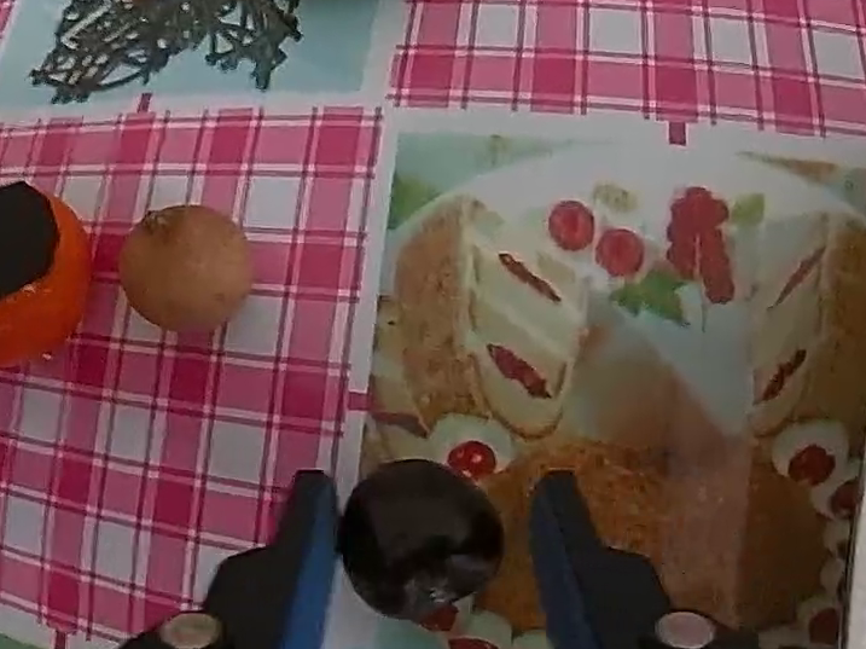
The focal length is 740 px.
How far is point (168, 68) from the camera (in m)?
0.171
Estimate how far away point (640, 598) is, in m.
0.082
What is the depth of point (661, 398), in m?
0.135
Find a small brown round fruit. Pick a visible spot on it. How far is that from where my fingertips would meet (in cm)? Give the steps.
Where the fingertips would meet: at (432, 505), depth ≈ 12.9 cm
Small brown round fruit: at (185, 260), depth ≈ 13.3 cm
Forward = object depth - fingertip depth = 13.3 - 12.9 = 0.4 cm
Right of the fingertips ≈ -4.6 cm
Down from the fingertips ≈ -4.4 cm
Straight-line distance = √(forward² + right² + down²) = √(0.4² + (-4.6)² + (-4.4)²) = 6.4 cm
